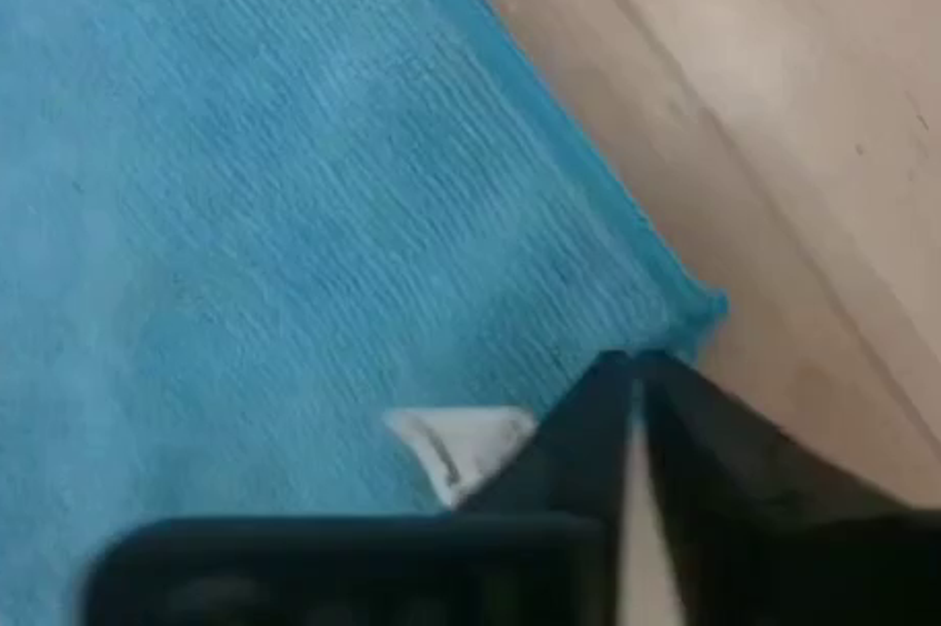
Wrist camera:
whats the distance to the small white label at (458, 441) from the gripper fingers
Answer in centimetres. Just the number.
3.7
